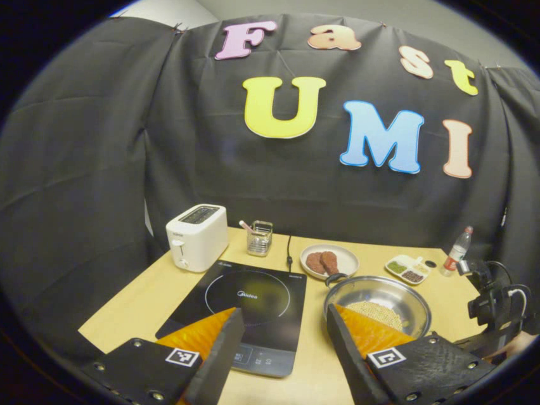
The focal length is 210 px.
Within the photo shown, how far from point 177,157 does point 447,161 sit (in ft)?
4.43

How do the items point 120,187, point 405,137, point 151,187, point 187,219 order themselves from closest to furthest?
point 187,219
point 405,137
point 120,187
point 151,187

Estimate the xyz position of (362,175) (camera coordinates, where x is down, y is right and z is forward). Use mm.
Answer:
(-139, 400, 812)

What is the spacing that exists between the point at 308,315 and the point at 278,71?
1031 mm

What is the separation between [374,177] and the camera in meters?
0.80

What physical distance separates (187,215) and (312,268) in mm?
479

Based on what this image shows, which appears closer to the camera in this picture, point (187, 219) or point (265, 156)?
point (187, 219)

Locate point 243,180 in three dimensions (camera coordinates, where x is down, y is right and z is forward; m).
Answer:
(-0.115, -0.123, 0.909)

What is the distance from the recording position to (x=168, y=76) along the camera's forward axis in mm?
783

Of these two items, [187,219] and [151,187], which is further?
[151,187]

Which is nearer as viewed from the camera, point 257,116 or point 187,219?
point 187,219

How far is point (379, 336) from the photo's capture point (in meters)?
0.08

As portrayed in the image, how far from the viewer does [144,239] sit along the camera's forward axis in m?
0.95

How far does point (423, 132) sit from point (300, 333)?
39.67 inches

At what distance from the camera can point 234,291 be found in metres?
0.47

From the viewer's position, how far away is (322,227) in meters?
0.92

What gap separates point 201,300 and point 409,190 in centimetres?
96.4

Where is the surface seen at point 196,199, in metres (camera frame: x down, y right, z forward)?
(-0.021, -0.374, 0.976)

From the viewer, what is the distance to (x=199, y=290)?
45.7 centimetres

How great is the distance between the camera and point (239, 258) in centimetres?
71.2

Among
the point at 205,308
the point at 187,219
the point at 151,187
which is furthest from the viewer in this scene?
the point at 151,187

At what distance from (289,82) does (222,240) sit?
78.7cm

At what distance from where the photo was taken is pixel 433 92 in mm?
584
